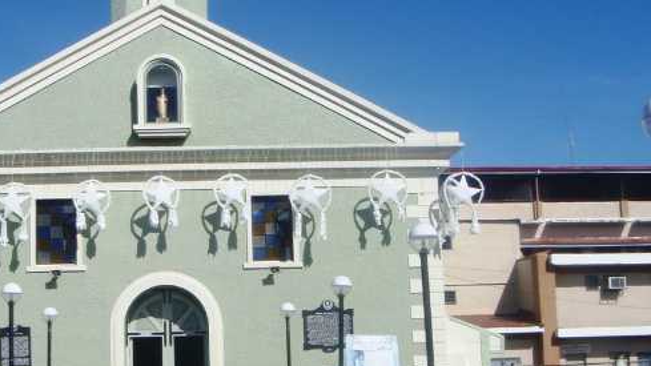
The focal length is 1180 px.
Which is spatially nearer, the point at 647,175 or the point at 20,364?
the point at 20,364

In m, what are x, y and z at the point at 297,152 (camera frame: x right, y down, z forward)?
(-0.66, -0.72, 27.71)

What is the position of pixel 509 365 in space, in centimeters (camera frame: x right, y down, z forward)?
(656, 654, 4285)

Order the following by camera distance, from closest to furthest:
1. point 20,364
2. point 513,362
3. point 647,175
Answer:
point 20,364 → point 513,362 → point 647,175

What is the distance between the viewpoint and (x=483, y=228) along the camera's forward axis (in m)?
48.8

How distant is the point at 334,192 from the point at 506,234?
22270 millimetres

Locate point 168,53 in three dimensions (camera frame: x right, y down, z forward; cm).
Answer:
(-375, -309, 2797)

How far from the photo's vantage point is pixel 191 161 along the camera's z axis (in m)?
27.5

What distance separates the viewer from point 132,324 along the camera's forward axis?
89.7ft

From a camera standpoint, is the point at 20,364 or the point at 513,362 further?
the point at 513,362

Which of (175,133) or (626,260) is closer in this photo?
(175,133)

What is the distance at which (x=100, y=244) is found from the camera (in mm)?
27075

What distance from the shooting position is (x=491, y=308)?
155ft

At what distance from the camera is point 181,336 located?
89.9ft

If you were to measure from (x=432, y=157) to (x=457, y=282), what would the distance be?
2026 centimetres

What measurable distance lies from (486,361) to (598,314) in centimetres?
1296

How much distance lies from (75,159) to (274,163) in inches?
184

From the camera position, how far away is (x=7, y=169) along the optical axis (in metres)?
27.1

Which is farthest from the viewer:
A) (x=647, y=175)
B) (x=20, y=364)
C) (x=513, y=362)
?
(x=647, y=175)

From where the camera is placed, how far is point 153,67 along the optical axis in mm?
27888

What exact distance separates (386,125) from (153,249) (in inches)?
246

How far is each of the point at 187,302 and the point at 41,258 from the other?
354 cm

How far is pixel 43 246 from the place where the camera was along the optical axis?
27.2 metres
